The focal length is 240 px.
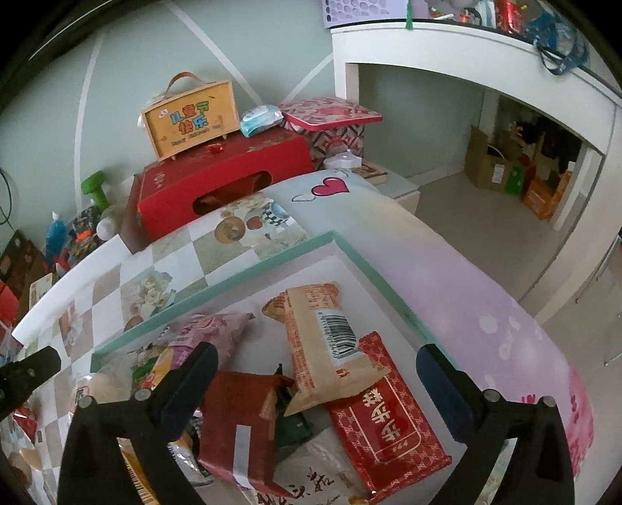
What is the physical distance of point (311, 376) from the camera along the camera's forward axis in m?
0.123

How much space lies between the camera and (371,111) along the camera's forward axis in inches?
17.95

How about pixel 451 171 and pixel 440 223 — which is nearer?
pixel 440 223

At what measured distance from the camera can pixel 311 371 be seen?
124 millimetres

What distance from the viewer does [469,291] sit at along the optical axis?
0.199 metres

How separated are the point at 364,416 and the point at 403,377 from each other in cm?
4.4

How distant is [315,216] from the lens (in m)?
0.281

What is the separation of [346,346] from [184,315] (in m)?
0.150

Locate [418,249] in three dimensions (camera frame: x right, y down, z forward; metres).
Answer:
(0.110, -0.026, 0.238)

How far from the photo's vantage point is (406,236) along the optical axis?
25.3 cm

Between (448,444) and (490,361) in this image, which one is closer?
(448,444)

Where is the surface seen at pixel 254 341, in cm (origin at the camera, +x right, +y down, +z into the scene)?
(-4.9, 5.5, 18.7)

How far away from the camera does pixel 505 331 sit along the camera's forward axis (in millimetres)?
166

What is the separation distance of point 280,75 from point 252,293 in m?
0.614

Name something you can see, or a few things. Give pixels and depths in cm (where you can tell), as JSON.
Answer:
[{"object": "teal-rimmed tray", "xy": [272, 264], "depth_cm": 20.9}, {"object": "pink Swiss-roll packet", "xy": [210, 330], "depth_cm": 15.5}, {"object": "red flat packet", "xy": [389, 424], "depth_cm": 12.4}, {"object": "barcode", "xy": [338, 333], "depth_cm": 13.7}, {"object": "white desk", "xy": [467, 51]}]

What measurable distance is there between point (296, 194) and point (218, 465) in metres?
0.314

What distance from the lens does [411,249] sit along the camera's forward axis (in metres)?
0.239

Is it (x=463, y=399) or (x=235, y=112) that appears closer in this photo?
(x=463, y=399)
